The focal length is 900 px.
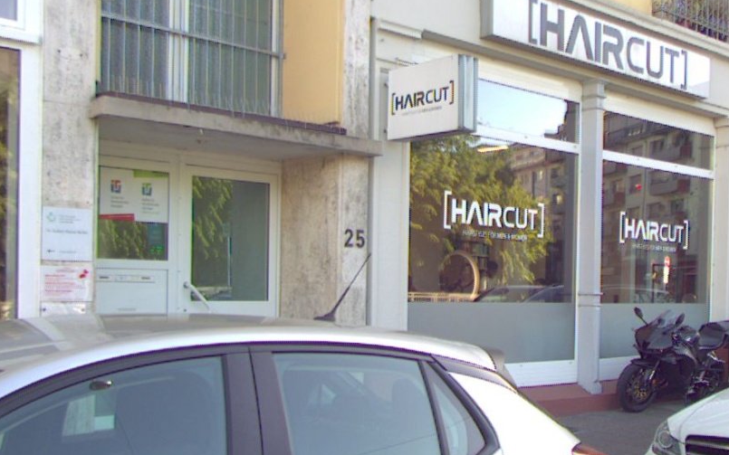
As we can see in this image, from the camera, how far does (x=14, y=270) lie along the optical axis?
6081mm

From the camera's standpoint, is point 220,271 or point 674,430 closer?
point 674,430

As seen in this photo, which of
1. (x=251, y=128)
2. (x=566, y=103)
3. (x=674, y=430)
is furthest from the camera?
(x=566, y=103)

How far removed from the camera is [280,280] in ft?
27.4

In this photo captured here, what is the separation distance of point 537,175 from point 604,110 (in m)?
1.00

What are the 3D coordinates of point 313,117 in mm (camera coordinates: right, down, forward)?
(-447, -926, 8033)

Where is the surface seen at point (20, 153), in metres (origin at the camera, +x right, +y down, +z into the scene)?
(-2.25, -0.46, 6.00)

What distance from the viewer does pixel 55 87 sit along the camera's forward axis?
6.21 meters

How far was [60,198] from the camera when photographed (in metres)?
6.22

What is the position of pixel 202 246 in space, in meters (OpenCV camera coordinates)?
(-1.72, 0.20, 9.55)

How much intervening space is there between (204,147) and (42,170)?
192 cm

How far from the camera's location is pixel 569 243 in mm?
10314

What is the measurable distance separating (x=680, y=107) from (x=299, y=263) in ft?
19.7

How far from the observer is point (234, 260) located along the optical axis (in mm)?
9056

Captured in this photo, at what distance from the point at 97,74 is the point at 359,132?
2.32 m

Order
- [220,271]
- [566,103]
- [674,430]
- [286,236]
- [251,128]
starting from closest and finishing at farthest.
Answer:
[674,430]
[251,128]
[286,236]
[220,271]
[566,103]

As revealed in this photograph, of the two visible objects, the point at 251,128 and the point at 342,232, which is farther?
the point at 342,232

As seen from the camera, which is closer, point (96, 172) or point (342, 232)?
point (96, 172)

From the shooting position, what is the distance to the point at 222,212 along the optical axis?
9238 millimetres

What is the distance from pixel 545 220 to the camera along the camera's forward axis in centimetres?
977

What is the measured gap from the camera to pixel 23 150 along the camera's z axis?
20.0ft

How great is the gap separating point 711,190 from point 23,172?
9268 mm

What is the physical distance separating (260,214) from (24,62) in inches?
118
